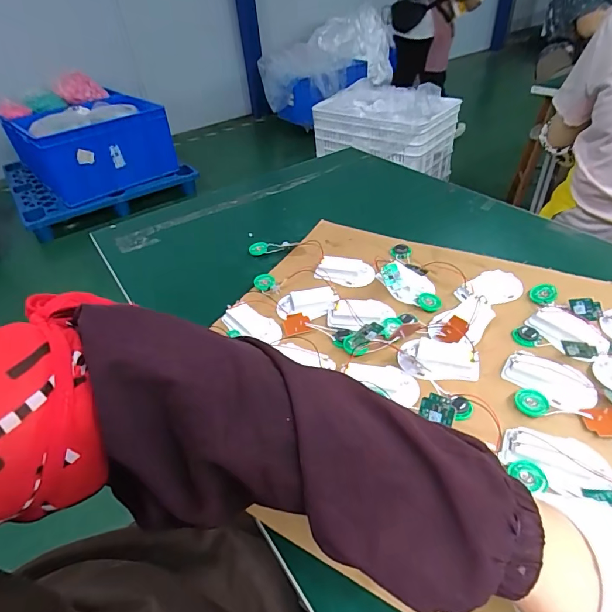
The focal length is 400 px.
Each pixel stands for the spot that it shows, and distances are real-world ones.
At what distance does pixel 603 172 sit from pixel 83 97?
241.4 centimetres

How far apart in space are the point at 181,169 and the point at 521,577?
236.2cm

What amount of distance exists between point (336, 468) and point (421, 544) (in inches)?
1.91

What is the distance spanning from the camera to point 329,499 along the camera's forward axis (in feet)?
0.606

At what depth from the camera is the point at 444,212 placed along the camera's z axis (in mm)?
723

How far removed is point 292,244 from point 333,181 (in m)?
0.295

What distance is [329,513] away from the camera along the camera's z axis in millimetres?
185

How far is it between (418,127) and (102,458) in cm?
147.5

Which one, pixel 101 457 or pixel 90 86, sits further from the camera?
pixel 90 86

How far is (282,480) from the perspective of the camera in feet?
0.615

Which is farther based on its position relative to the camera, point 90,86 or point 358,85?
point 90,86

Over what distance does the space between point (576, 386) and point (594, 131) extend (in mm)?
673

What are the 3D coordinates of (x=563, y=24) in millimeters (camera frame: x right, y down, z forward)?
(857, -939, 1347)

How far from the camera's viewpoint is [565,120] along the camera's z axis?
0.872 meters

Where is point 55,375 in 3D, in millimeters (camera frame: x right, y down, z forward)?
(-109, 30, 176)

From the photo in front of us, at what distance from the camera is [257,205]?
763 mm

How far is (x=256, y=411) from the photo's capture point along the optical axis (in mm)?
191

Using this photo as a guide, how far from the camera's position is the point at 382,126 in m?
1.483

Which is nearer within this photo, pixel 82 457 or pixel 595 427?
pixel 82 457

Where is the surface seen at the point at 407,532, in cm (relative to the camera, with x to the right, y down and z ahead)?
(4.6, 10.2, 18.2)

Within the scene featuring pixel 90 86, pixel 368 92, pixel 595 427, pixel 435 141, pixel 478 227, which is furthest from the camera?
pixel 90 86

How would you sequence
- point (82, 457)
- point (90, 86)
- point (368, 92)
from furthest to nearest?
1. point (90, 86)
2. point (368, 92)
3. point (82, 457)

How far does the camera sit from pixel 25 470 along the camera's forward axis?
0.165m
